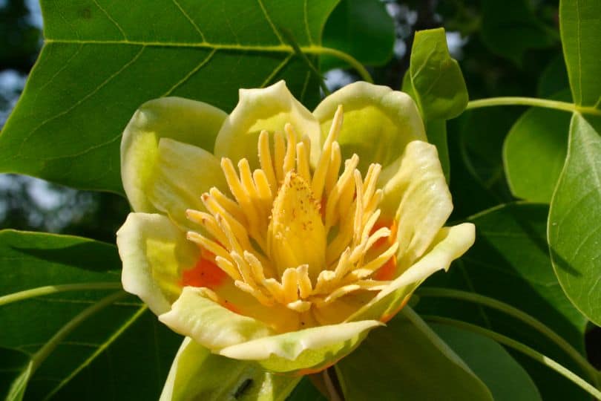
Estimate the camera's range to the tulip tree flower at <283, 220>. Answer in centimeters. 22.7 centimeters, roughly.
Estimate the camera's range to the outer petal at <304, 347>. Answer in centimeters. 19.0 centimeters, roughly.
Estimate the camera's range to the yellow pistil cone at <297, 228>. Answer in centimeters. 22.7 centimeters, roughly.
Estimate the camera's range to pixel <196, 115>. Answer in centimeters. 23.2 centimeters, roughly.
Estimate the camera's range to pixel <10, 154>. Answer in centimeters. 24.3 centimeters, roughly.
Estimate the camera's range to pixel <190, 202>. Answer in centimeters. 23.0 centimeters, roughly.
